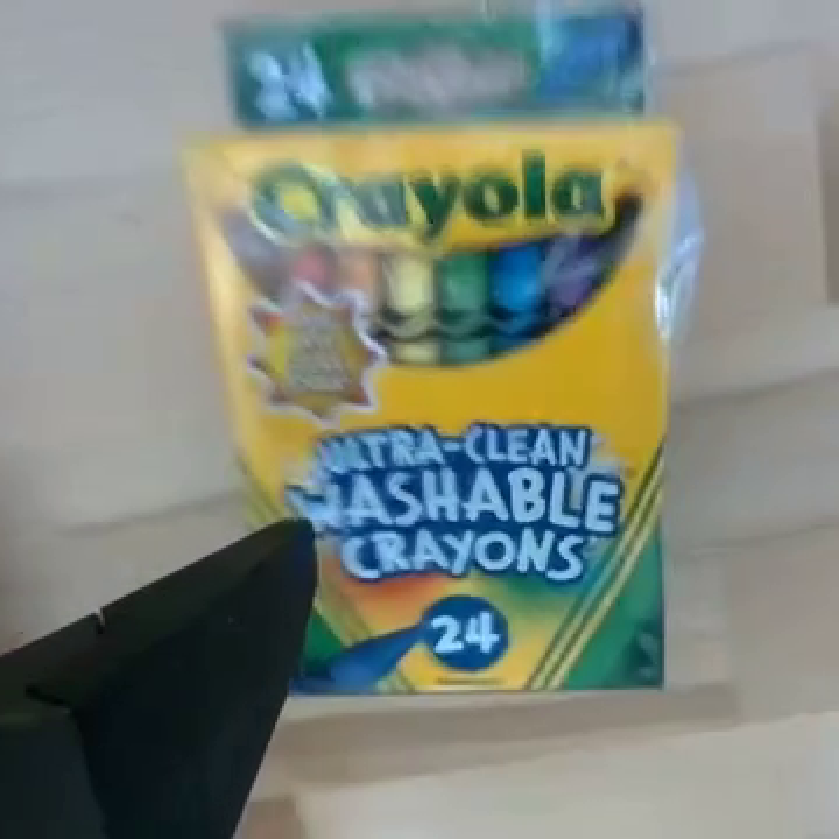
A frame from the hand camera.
I need to move sideways to line up with the crayon box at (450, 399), and the move is 20 mm left.
The approach depth from the fingertips to the crayon box is about 15 mm.
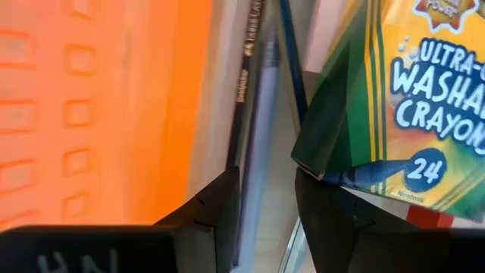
I need to move sideways to line up with the yellow-green crayon box at (401, 98), and the move is 39 mm right.
The approach depth from the fingertips to the thin pale upright strip at (261, 152) is about 16 mm.
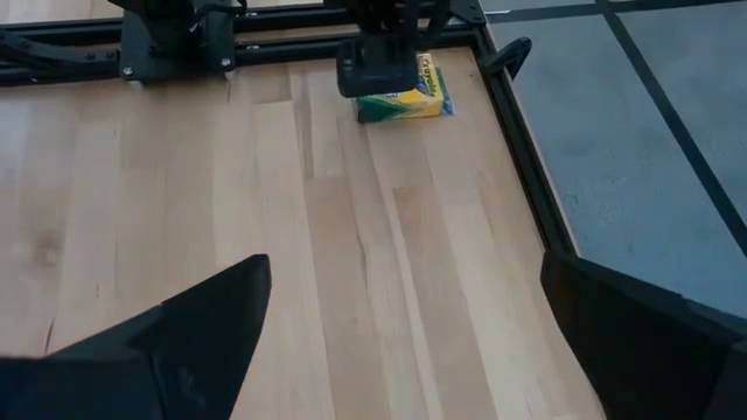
The approach depth from the fingertips to the box at (403, 103) is about 349 mm.
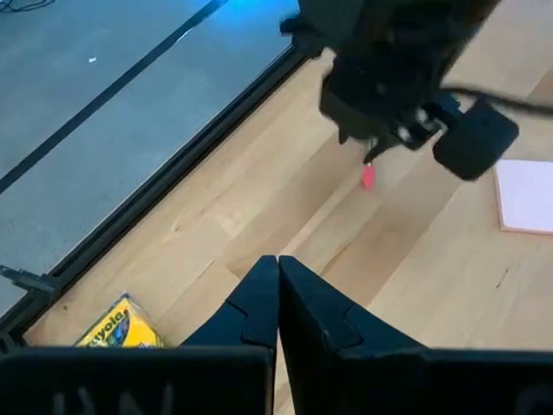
The approach depth from the fingertips to the yellow-green crayon box at (120, 326) is about 182 mm.
